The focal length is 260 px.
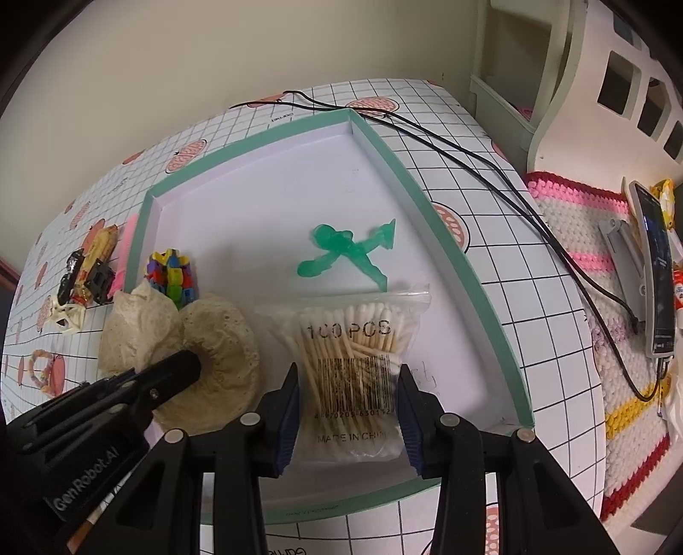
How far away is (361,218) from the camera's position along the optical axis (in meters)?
0.183

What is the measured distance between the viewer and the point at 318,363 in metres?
0.112

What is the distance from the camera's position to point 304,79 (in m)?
0.327

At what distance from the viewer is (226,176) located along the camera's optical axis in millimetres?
226

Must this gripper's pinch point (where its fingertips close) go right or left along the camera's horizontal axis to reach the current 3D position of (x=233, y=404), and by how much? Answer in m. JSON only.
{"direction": "left", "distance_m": 0.062}

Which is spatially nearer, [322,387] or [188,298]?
[322,387]

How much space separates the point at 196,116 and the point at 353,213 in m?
0.440

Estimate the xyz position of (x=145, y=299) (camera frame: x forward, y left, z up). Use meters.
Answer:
(0.114, 0.110, 0.001)

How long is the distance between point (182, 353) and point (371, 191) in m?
0.172

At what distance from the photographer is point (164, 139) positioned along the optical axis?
1.066 ft

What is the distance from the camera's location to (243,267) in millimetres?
178

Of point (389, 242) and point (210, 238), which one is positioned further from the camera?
point (210, 238)

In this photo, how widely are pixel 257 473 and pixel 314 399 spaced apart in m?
0.048

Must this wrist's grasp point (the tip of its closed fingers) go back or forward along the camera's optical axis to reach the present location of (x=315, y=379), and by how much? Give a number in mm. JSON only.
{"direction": "back", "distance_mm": 19}

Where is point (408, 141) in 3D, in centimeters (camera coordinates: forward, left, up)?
(22.1, -6.2, 15.8)

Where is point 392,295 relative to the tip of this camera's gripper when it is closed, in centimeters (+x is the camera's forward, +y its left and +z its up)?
(0.5, -2.3, 4.0)

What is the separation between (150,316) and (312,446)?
4.20 inches

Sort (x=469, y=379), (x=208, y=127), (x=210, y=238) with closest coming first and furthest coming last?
(x=469, y=379)
(x=210, y=238)
(x=208, y=127)

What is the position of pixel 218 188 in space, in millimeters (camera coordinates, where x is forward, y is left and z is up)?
(220, 124, 111)

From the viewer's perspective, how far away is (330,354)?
0.371 feet

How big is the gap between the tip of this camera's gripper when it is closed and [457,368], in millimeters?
62

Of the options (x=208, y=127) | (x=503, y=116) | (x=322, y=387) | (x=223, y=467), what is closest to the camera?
(x=223, y=467)

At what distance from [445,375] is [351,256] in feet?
0.296

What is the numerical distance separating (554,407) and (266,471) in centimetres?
16.5

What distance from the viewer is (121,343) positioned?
10.6 centimetres

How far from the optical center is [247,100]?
0.347 metres

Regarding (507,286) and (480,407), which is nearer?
(480,407)
